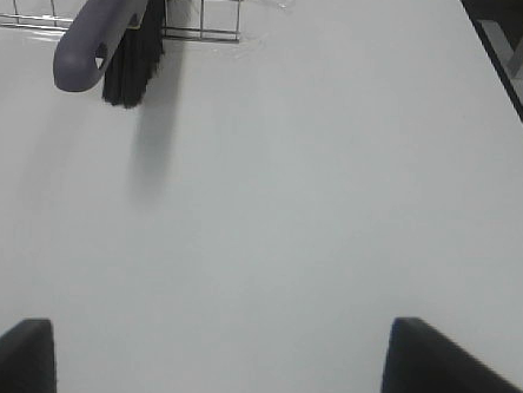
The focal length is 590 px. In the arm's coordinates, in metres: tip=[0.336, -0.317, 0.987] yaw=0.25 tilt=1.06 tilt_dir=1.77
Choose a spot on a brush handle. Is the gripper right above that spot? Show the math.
Brush handle: pixel (85, 51)
Going straight down, the gripper lands: below the image
Offset right in the image ~ -0.065 m
Offset up in the image ~ 0.246 m
Image right, in the arm's axes = (cos(yaw), sin(yaw)) = (cos(0.25), sin(0.25)) = (0.969, 0.247)
Image up, in the arm's axes = (-sin(yaw), cos(yaw)) = (-0.247, 0.969)
Move = offset right * image right + offset up * image up = -0.065 * (0.969, 0.247) + 0.246 * (-0.247, 0.969) = (-0.124, 0.222) m
New position = tip + move = (0.336, -0.317) + (-0.124, 0.222) = (0.212, -0.095) m
Length of the move = sqrt((-0.124)**2 + 0.222**2) = 0.254 m
Lined up (within 0.02 m)? 0.254 >= 0.02, so no
